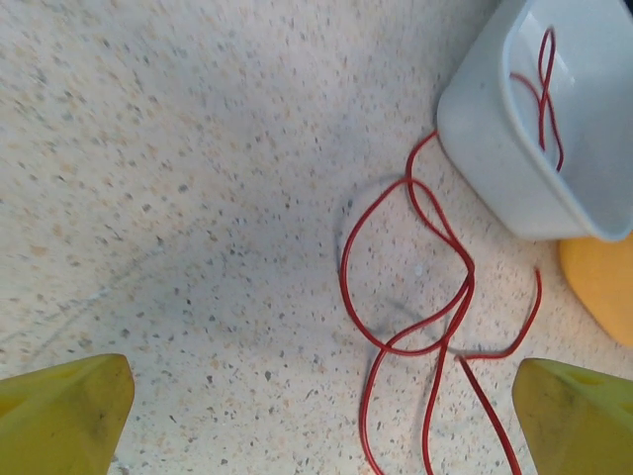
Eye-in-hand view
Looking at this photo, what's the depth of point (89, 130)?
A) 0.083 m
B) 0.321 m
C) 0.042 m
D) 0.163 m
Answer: D
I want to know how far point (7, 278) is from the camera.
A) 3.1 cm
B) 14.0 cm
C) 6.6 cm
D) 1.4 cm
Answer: B
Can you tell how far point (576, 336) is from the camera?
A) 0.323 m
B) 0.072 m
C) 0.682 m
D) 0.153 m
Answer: A
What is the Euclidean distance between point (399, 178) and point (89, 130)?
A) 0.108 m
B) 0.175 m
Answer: B
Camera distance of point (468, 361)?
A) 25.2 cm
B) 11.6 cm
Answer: A
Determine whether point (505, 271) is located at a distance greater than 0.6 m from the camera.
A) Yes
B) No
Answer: B
